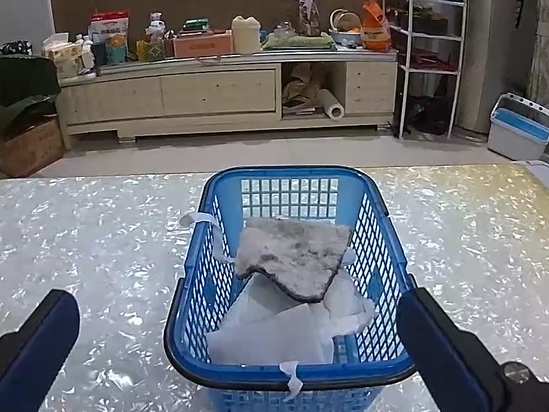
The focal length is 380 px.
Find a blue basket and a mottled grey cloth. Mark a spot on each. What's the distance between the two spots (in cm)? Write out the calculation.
Blue basket: at (200, 315), depth ≈ 28.4 cm
Mottled grey cloth: at (299, 256), depth ≈ 31.1 cm
Gap across the image ≈ 9.1 cm
Depth gap = 31.1 - 28.4 = 2.7 cm
Total distance = √(gap across the image² + depth gap²) = √(9.1² + 2.7²) = 9.5 cm
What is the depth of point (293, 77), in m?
1.876
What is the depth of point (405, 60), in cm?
160.2
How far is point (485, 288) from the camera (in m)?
0.387
